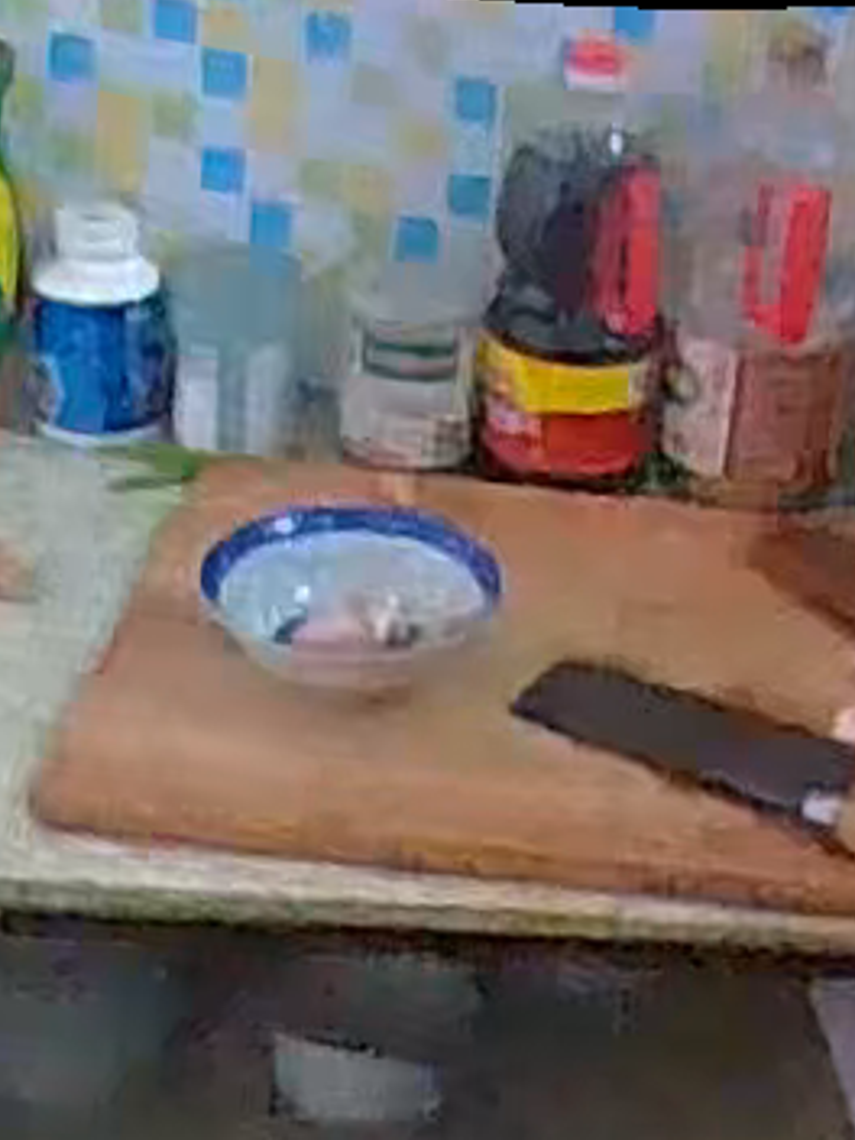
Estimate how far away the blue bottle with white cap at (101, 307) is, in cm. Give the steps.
Edge pixels: (103, 200), (101, 446)
Physical size ≈ 14.6 cm
Size in pixels = √((103 − 101)² + (446 − 200)²) = 246 px
Focal length ≈ 2140 px
Distance from the camera = focal length × physical size / size in pixels = 2140 × 14.6 / 246 = 127.0 cm
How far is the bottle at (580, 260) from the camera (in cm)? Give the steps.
Edge pixels: (589, 32), (560, 486)
Physical size ≈ 26.6 cm
Size in pixels = √((589 − 560)² + (486 − 32)²) = 455 px
Distance from the camera = focal length × physical size / size in pixels = 2140 × 26.6 / 455 = 125.1 cm
